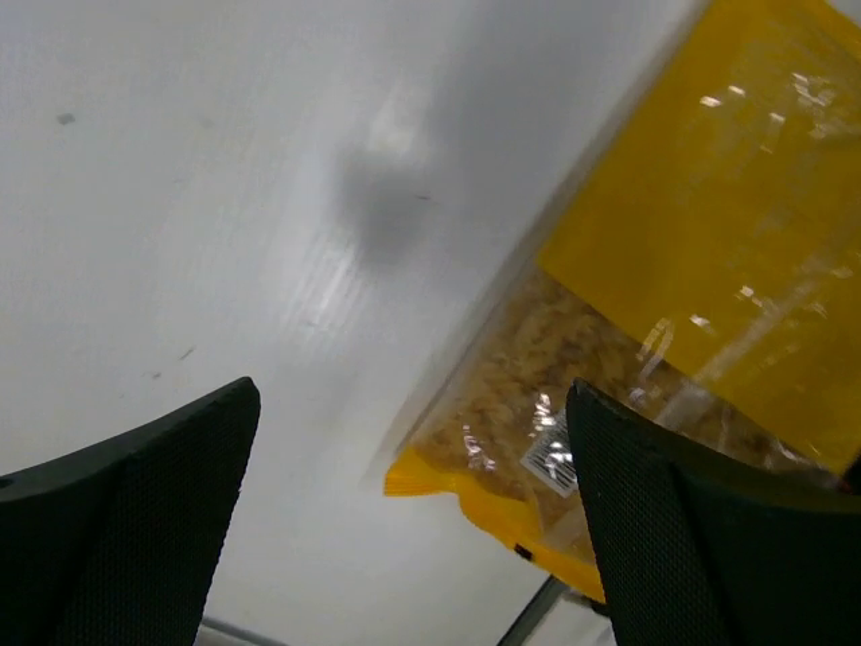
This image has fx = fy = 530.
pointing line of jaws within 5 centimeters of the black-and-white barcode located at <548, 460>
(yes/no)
no
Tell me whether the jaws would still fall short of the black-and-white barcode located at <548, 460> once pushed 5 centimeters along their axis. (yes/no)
no
